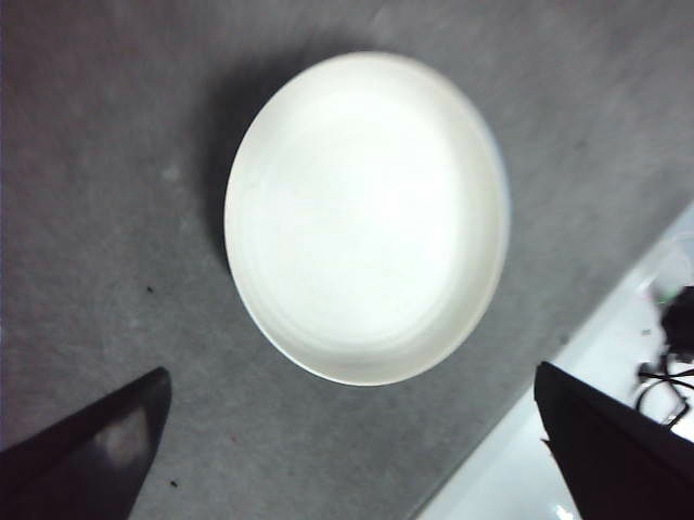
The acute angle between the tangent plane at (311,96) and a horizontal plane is 35°.
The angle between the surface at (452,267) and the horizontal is 20°.
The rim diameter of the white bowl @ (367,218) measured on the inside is 7.7in.
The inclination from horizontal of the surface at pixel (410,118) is 18°.
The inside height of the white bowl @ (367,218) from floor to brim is 0.8in.
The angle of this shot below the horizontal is 68°.
